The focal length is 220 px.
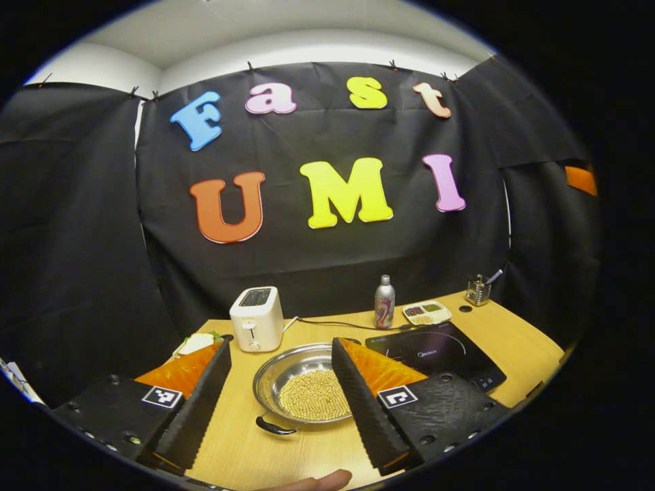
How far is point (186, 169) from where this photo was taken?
68.1cm

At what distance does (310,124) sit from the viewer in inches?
28.85

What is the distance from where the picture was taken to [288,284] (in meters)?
0.77

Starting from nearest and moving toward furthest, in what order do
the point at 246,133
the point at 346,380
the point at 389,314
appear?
the point at 346,380 < the point at 389,314 < the point at 246,133

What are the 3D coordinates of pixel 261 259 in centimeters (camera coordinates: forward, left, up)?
(74.3, 23.1, -5.6)

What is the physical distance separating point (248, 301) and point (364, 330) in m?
0.35

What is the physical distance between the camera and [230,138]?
69.6 centimetres

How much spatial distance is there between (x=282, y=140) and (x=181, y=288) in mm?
777

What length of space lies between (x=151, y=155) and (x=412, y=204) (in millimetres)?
1117

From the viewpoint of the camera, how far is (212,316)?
0.75 m

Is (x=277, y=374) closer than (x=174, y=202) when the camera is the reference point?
Yes

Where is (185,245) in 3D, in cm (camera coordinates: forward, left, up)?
(70.2, 53.4, 0.0)

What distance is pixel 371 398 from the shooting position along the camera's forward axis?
0.07 m

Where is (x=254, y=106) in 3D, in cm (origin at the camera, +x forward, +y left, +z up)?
(69.7, 26.8, 66.4)

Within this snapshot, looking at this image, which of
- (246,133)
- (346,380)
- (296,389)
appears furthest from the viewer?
(246,133)

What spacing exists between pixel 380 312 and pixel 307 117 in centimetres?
82.7

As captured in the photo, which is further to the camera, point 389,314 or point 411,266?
point 411,266

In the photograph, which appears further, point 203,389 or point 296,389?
point 296,389

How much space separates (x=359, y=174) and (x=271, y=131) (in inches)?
14.99

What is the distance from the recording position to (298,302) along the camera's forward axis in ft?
2.55

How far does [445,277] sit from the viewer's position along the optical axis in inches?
33.34

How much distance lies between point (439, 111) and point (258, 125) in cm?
87.7

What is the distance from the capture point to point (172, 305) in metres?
0.71
